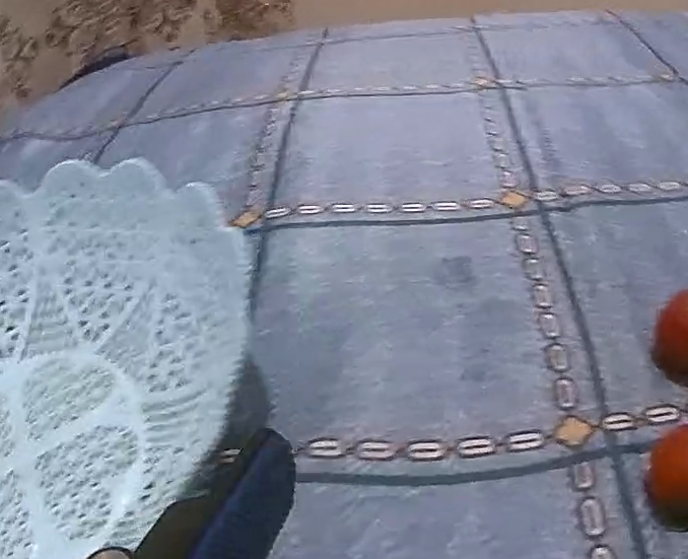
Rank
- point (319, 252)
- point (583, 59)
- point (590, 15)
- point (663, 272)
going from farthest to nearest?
point (590, 15) → point (583, 59) → point (319, 252) → point (663, 272)

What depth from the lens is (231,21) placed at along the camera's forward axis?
1.071m

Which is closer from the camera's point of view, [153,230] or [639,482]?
[639,482]

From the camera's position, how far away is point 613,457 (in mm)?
177

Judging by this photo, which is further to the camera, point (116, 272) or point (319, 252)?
point (319, 252)

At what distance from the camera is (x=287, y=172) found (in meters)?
0.324

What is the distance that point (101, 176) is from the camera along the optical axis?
0.814ft

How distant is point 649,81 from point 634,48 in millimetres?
66

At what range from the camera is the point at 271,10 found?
3.587ft

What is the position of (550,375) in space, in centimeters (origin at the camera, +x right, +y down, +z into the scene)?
(7.1, 3.4, 20.6)

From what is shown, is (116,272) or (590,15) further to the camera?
(590,15)

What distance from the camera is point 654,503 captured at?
0.531 feet

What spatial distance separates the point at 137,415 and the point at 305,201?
5.29 inches

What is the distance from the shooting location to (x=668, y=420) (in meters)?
0.182

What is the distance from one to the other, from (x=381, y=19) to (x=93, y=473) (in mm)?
1085

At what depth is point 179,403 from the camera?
8.24 inches

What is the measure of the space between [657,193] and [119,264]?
24.8 cm

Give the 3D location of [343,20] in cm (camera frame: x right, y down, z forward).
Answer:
(-2.0, -49.1, 113.0)

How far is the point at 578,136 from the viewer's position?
31.8cm

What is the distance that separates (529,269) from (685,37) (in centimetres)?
32.5

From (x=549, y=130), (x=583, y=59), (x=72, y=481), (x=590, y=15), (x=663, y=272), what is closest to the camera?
(x=72, y=481)

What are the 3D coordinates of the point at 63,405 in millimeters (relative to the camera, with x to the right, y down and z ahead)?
(-114, 48, 227)

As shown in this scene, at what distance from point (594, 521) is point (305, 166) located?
0.228 m
